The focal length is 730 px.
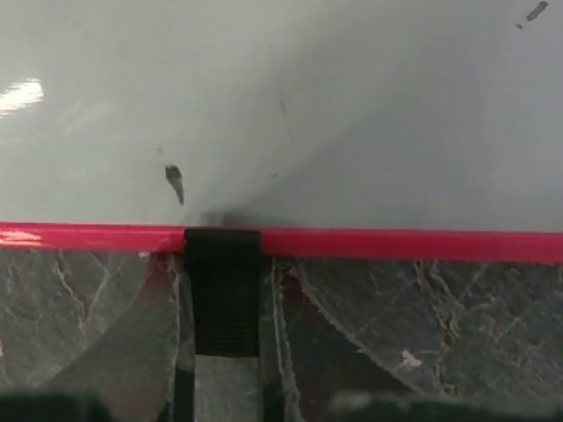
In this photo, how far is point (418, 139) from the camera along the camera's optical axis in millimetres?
121

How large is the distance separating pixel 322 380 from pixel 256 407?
14mm

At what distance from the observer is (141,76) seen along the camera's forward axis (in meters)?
0.120

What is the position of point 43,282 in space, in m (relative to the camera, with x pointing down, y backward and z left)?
(0.016, -0.165, 0.055)

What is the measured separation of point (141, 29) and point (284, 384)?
2.58 inches

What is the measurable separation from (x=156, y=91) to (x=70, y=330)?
2.72 inches

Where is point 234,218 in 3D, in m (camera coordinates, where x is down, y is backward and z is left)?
(0.001, -0.132, 0.009)

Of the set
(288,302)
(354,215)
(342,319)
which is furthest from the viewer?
(342,319)

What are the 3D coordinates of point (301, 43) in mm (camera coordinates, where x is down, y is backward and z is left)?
(-27, -117, -3)

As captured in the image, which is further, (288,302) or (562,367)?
(562,367)

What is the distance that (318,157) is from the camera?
12.5cm

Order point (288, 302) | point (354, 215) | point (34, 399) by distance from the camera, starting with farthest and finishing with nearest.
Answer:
point (354, 215) → point (288, 302) → point (34, 399)

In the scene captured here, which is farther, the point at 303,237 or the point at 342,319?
the point at 342,319

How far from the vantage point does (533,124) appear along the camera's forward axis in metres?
0.117

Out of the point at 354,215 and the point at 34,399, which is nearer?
the point at 34,399

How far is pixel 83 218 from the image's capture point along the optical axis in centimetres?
13.6

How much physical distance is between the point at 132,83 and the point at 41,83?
1.6cm

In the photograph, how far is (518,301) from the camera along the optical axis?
147 millimetres

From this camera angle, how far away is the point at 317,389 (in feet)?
0.257

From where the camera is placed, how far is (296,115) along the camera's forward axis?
12.2 cm

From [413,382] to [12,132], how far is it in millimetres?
92

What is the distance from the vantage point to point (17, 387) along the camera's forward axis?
167 millimetres

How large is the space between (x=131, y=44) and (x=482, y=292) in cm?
8.4
